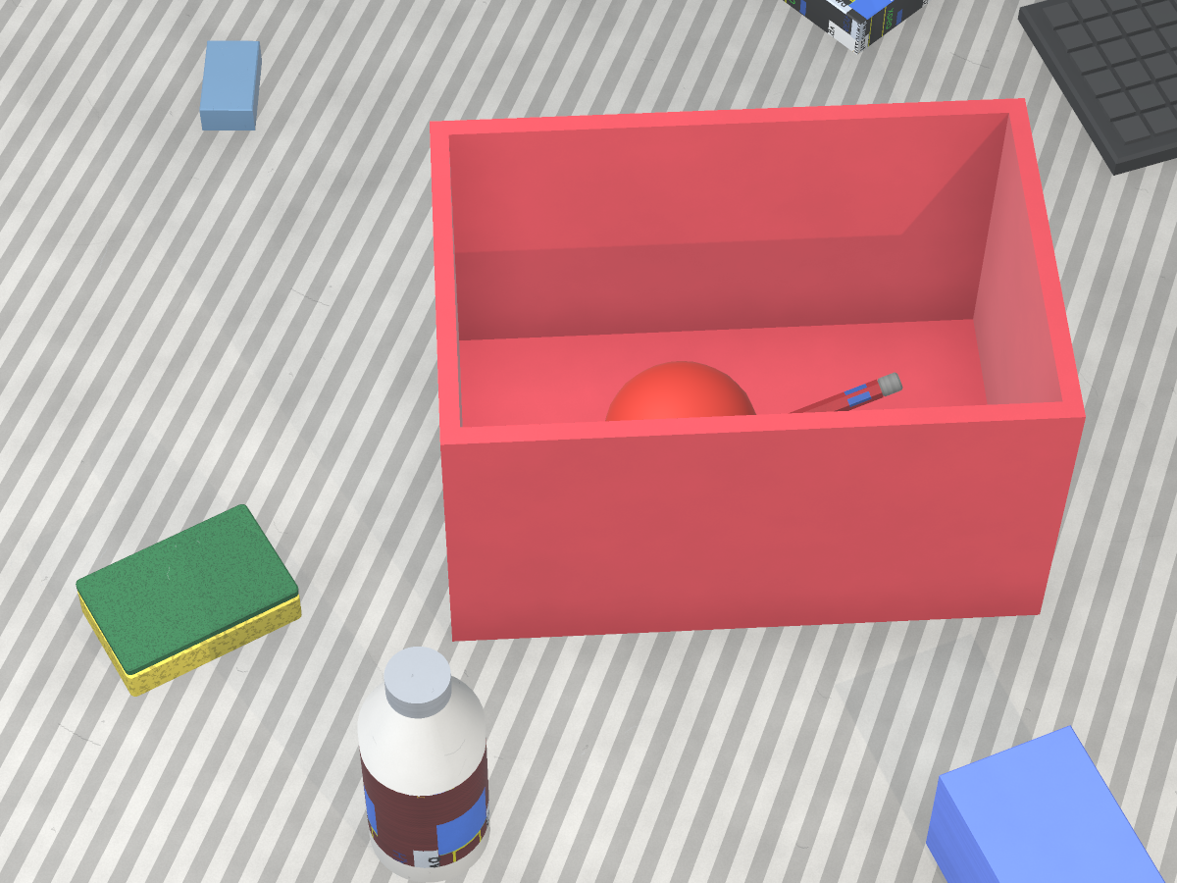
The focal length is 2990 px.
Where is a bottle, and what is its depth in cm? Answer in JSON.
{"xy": [425, 768], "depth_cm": 135.5}
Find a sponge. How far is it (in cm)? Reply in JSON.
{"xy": [188, 599], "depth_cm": 149.9}
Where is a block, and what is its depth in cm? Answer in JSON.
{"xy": [230, 85], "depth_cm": 171.6}
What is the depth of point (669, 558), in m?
1.47
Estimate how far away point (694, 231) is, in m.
1.56
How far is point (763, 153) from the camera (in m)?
1.52
